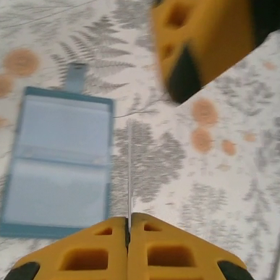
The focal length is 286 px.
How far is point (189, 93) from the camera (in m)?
0.12
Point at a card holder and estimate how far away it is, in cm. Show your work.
Position in the image: (56, 163)
Edges: (52, 238), (59, 90)
Span in pixels = sqrt((59 - 52)^2 + (238 - 90)^2) = 148 px
True span: about 15.8 cm
Depth = focal length * true span / span in pixels = 286 * 15.8 / 148 = 30.5 cm
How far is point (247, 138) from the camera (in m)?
0.38
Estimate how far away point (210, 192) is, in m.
0.34
